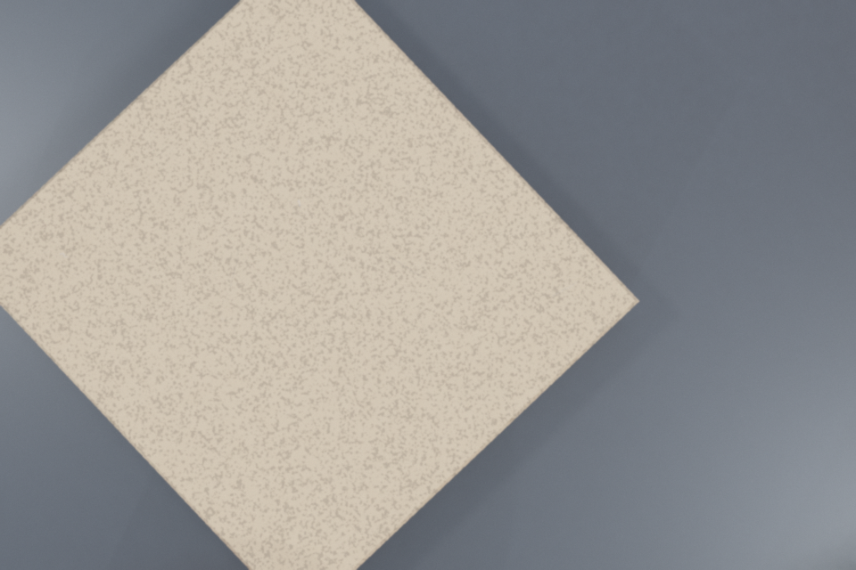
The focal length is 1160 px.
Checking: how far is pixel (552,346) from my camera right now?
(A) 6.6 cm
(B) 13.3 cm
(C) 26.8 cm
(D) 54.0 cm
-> C
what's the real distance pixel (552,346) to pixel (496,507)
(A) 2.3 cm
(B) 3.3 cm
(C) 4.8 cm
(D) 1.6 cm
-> C
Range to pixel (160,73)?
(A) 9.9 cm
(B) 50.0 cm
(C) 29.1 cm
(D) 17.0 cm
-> C
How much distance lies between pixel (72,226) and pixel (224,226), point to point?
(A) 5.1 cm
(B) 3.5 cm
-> B
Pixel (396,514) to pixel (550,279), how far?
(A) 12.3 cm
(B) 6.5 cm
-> B
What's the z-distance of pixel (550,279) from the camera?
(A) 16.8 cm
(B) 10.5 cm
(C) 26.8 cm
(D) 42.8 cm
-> C
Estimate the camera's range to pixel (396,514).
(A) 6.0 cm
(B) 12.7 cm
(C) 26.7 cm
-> C
